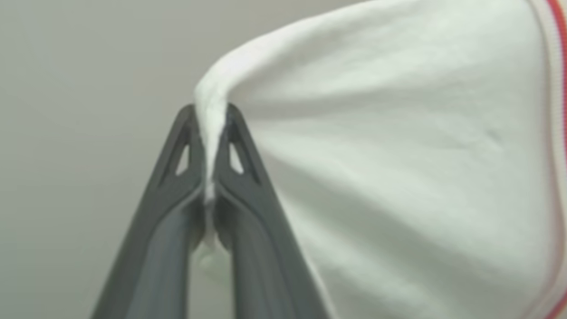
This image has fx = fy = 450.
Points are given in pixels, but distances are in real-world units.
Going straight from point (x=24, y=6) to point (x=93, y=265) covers 28 cm.
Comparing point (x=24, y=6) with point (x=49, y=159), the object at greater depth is point (x=49, y=159).
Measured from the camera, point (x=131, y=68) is 36 cm away.
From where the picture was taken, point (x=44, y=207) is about 41 cm away.
